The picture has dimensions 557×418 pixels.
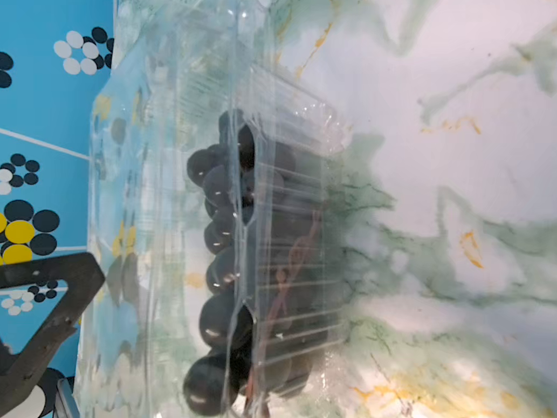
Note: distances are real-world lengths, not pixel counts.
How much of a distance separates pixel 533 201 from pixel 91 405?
1.549 ft

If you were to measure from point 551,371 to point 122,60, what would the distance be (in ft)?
1.431

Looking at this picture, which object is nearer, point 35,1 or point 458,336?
point 458,336

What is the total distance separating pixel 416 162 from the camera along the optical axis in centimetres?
13.4

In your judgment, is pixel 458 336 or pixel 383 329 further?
pixel 383 329

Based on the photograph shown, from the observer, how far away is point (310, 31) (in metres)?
0.186

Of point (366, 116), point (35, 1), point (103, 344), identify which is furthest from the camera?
point (35, 1)

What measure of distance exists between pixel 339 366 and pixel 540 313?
8.1cm

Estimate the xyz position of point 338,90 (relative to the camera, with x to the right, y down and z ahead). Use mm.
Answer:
(29, -50, 168)

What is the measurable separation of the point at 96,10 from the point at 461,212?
0.510 meters

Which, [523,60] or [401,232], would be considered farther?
[401,232]

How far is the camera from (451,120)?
12.6 centimetres

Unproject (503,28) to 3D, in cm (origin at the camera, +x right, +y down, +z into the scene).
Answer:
(7.4, -5.5, 11.6)

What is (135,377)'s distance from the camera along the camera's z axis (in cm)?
31.7

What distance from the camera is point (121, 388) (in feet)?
1.121

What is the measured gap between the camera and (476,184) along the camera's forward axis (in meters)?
0.117

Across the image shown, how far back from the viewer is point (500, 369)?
10.5 centimetres

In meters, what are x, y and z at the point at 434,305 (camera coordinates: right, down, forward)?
(0.057, 0.033, 0.123)

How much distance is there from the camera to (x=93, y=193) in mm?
466

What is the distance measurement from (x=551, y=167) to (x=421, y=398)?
84 millimetres

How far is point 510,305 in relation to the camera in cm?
10.5

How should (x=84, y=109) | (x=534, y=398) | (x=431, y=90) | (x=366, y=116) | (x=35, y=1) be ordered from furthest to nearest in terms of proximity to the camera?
(x=84, y=109) → (x=35, y=1) → (x=366, y=116) → (x=431, y=90) → (x=534, y=398)
